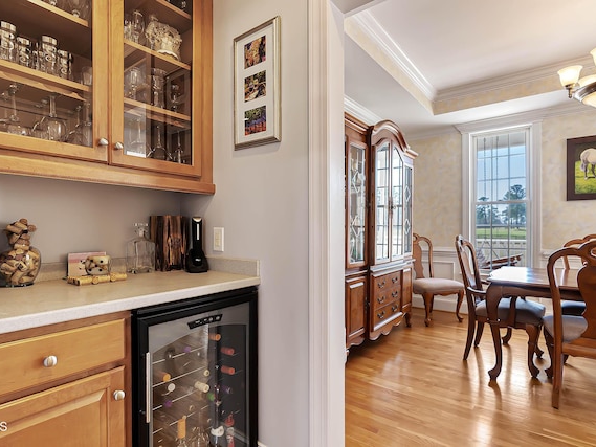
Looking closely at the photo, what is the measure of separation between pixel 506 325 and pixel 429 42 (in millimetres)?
2471

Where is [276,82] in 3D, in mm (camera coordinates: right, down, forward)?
(-96, -628, 1435)

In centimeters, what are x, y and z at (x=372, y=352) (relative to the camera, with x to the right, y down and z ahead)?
(70, 121, 299)

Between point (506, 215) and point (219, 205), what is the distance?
4.01m

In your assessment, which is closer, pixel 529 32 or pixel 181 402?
pixel 181 402

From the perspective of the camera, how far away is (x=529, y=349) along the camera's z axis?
2.39 metres

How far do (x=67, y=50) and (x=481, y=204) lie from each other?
15.1 ft

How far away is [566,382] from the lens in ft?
7.73

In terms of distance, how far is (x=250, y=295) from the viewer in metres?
1.48

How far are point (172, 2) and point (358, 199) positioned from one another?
1.88 metres

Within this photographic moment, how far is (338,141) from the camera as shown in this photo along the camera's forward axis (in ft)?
4.43

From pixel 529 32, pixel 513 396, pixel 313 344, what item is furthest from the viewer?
pixel 529 32

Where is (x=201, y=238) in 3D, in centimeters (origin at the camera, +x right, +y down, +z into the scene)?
(-51, 8, 174)

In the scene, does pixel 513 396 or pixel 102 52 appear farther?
pixel 513 396

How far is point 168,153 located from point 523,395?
108 inches

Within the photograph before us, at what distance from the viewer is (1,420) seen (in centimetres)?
87

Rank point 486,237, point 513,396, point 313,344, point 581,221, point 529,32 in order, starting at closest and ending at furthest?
point 313,344 → point 513,396 → point 529,32 → point 581,221 → point 486,237

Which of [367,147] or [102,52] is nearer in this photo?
[102,52]

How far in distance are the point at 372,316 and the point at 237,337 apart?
1.70m

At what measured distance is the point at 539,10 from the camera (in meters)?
2.39

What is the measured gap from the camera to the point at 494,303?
2391mm

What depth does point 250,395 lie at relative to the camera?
4.78ft

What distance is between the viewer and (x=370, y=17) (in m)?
2.47
